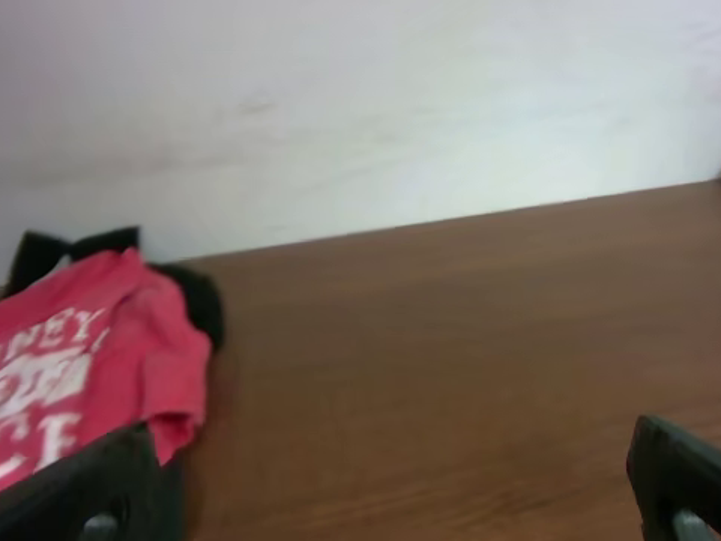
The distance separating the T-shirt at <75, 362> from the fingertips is 36.4 cm.
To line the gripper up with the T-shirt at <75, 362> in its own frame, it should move 24.2 cm left and 15.1 cm down.
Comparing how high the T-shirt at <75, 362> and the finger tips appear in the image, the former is higher.
